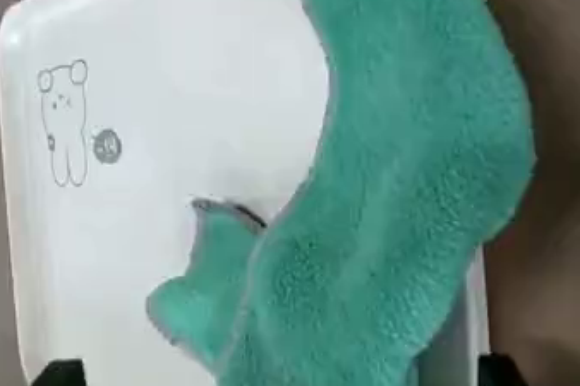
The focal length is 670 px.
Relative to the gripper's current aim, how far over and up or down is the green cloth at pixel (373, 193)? Right 2.0 cm, up 3.9 cm.
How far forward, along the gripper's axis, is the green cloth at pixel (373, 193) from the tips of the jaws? Approx. 0.6 cm.
